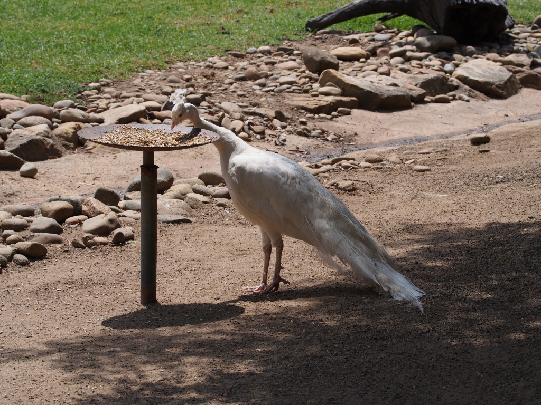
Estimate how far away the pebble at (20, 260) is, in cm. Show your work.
Edges: (12, 260), (28, 260)
True span ≈ 16.8 cm
Span in the image = 28 - 12 = 16 px
Focal length ≈ 1260 px
Depth = focal length × true span / span in the image = 1260 × 16.8 / 16 = 1323.0 cm
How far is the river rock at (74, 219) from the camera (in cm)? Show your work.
Edges: (64, 222), (87, 217)
True span ≈ 29.0 cm
Span in the image = √((87 - 64)² + (222 - 217)²) = 24 px
Depth = focal length × true span / span in the image = 1260 × 29.0 / 24 = 1522.5 cm
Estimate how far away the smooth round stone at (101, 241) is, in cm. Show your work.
Edges: (94, 241), (109, 240)
True span ≈ 16.8 cm
Span in the image = √((109 - 94)² + (241 - 240)²) = 15 px
Depth = focal length × true span / span in the image = 1260 × 16.8 / 15 = 1411.2 cm
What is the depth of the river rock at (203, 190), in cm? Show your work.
Edges: (192, 186), (213, 193)
True span ≈ 31.0 cm
Span in the image = √((213 - 192)² + (193 - 186)²) = 22 px
Depth = focal length × true span / span in the image = 1260 × 31.0 / 22 = 1775.5 cm
